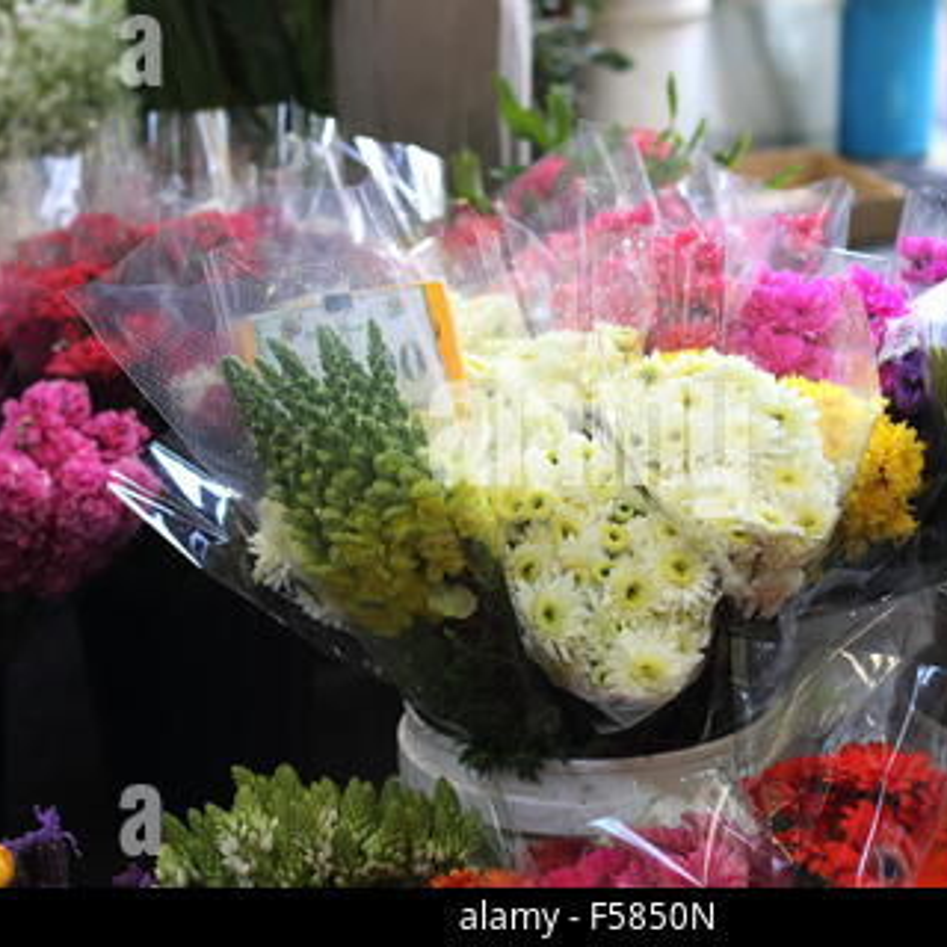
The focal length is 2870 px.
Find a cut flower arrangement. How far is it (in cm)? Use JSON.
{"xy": [522, 457], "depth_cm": 202.4}
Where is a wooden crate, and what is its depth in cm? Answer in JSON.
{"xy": [821, 167], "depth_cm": 357.9}
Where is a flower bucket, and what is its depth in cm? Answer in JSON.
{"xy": [557, 782], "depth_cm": 205.7}
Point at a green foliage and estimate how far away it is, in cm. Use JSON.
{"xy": [318, 836], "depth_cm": 191.0}
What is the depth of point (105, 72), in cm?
342.3
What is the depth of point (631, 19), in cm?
388.2
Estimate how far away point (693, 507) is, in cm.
197.9
